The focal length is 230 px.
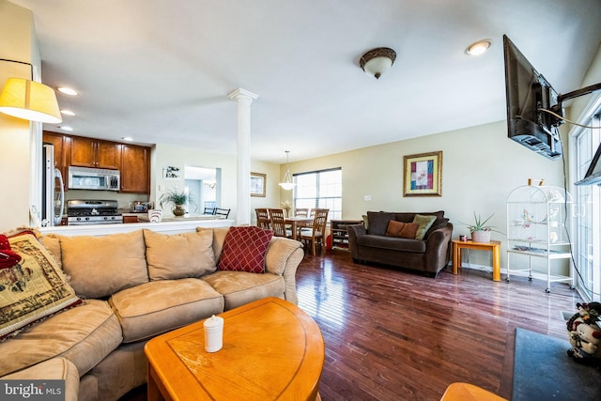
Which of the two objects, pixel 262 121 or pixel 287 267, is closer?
pixel 287 267

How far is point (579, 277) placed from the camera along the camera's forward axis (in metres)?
2.76

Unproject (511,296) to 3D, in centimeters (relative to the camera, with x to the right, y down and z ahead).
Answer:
(244, 111, 267)

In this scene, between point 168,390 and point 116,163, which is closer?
point 168,390

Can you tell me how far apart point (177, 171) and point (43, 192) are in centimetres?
326

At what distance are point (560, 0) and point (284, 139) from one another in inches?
149

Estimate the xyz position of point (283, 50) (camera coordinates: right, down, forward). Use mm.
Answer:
(-148, -1277, 1961)

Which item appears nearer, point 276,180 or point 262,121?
point 262,121

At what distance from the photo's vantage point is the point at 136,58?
6.85 ft

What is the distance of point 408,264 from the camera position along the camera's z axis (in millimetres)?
3607

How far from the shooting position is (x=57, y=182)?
13.4 feet

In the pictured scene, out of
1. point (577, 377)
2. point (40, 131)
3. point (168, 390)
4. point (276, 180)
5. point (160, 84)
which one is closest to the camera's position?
point (168, 390)

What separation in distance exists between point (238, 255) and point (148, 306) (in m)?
0.86

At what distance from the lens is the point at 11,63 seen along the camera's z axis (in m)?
1.55

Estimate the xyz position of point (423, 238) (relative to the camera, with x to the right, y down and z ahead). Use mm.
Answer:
(2012, 612, 3760)

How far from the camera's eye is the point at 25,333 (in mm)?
1063

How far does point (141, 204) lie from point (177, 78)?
384 cm

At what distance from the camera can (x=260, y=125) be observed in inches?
152

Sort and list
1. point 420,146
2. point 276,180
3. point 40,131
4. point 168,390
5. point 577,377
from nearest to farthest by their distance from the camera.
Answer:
point 168,390 < point 577,377 < point 40,131 < point 420,146 < point 276,180

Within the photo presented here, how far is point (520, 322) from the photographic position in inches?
81.4

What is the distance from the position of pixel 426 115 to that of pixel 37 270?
428cm

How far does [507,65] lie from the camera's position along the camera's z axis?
51.7 inches

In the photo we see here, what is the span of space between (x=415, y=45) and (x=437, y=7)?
14.6 inches
